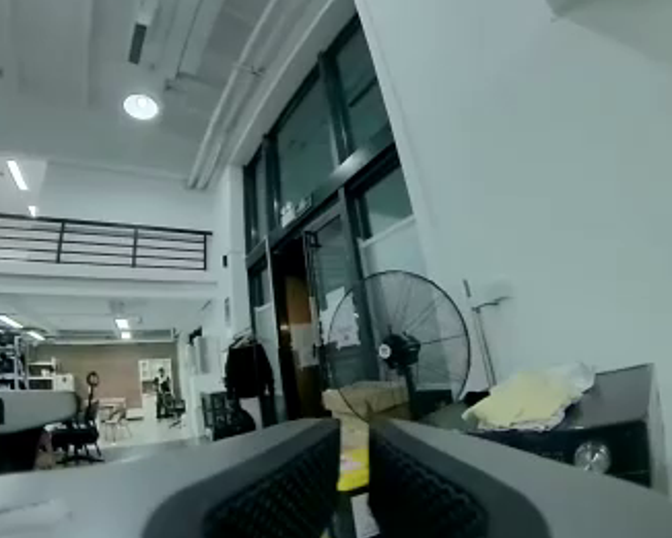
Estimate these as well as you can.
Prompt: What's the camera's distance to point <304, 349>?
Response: 3.57 metres

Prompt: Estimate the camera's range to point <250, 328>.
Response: 4.17 metres

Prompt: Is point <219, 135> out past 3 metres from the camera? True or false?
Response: True

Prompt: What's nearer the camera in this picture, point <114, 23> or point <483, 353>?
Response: Point <483, 353>

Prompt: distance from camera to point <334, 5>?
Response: 2.74 metres

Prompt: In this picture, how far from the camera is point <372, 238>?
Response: 2.55 metres

